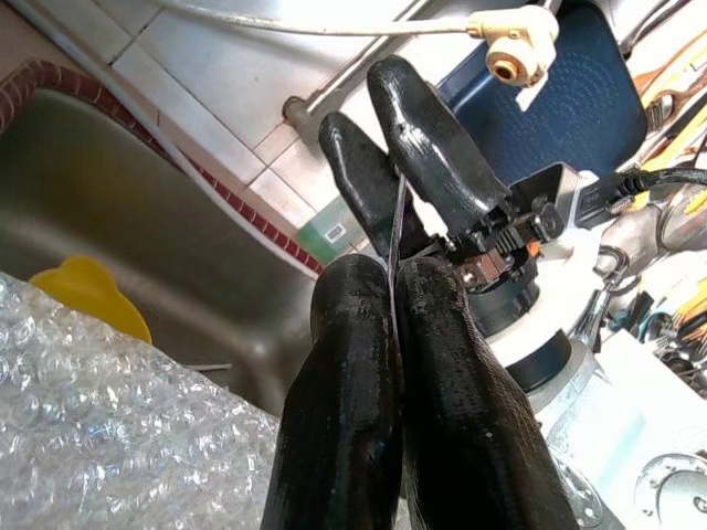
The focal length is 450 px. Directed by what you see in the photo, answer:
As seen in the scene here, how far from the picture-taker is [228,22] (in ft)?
1.458

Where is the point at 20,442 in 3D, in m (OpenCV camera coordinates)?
(-0.082, 0.044, 0.108)

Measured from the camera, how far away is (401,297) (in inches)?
3.33

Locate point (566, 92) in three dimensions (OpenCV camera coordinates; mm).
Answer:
(263, -216, 554)

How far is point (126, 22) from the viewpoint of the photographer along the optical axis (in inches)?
16.35

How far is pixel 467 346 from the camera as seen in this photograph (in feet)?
0.214

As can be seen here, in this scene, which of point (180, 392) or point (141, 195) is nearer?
point (180, 392)

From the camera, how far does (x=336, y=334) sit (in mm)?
69

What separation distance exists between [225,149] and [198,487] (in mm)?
447

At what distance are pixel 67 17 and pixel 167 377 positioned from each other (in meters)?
0.408

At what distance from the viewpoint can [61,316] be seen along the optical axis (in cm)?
12.8

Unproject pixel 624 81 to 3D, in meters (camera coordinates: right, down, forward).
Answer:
(0.345, -0.235, 0.567)

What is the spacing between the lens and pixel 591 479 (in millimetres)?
173

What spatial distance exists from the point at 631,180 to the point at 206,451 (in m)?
0.183

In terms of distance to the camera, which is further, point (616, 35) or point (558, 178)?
point (616, 35)

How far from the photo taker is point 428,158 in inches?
5.96

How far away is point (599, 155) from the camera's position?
62.1 centimetres

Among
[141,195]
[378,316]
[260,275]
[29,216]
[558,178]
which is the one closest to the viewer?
[378,316]

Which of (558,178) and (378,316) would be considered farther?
(558,178)

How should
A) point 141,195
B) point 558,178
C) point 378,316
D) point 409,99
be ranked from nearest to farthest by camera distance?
point 378,316
point 409,99
point 558,178
point 141,195

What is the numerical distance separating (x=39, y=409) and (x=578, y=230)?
0.196m

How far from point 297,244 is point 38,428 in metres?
0.465

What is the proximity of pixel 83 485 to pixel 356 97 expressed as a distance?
1.682 ft
